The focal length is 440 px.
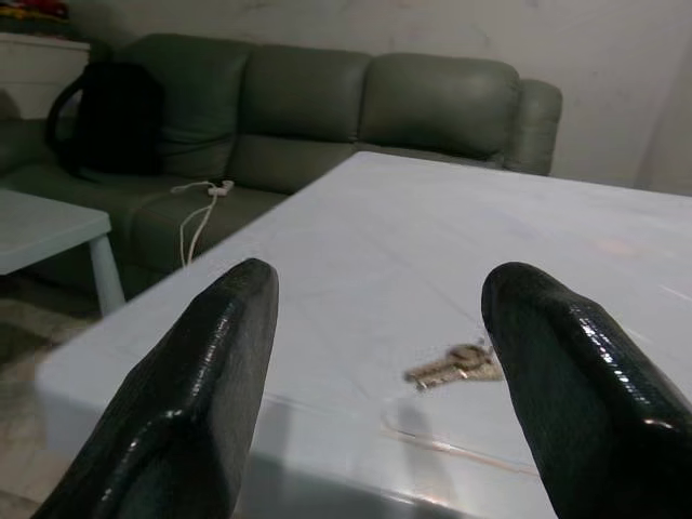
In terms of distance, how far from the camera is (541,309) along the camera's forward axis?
77 mm

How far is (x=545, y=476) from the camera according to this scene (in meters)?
0.07

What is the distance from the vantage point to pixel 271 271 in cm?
10.1

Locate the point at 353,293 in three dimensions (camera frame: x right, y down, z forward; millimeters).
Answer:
(4, 28, 329)

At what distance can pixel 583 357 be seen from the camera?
0.214 ft

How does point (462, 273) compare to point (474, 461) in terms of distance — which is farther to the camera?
point (462, 273)

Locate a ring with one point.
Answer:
(455, 366)

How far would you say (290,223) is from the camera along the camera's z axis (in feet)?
1.52

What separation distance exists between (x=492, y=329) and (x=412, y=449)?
0.12m

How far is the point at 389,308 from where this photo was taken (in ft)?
1.02

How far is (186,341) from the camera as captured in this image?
0.07 meters

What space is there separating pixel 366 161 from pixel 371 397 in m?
0.63

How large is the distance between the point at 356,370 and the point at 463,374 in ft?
0.20

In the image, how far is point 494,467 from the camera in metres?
0.19

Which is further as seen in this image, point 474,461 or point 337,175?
point 337,175

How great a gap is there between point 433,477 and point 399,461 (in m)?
0.01

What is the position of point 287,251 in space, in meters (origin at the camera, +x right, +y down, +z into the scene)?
(-0.054, -0.004, 0.391)

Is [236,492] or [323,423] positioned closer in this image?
[236,492]
